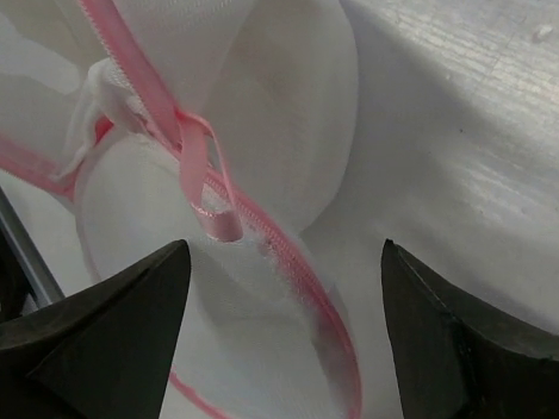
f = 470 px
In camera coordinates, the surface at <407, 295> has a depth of eleven centimetres.
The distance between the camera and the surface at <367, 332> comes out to nineteen centimetres.
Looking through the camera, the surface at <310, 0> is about fourteen centimetres away.
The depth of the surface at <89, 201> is twenty centimetres.
